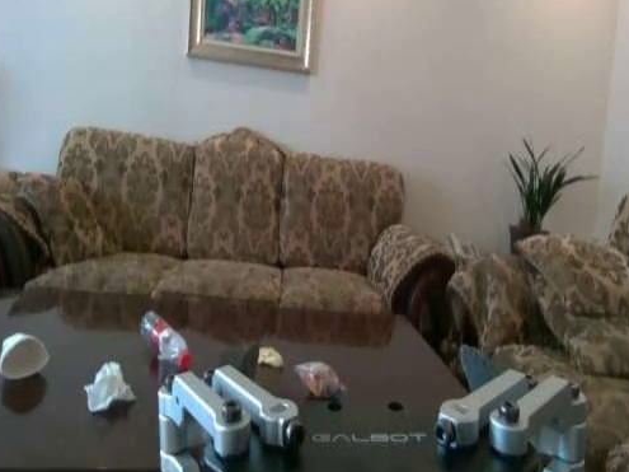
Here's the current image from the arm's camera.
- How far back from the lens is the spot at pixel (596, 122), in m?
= 2.94
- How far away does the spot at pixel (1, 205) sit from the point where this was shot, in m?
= 1.92
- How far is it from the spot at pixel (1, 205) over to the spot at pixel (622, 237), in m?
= 2.77
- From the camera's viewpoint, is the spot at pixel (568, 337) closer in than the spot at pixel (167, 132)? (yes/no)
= Yes.
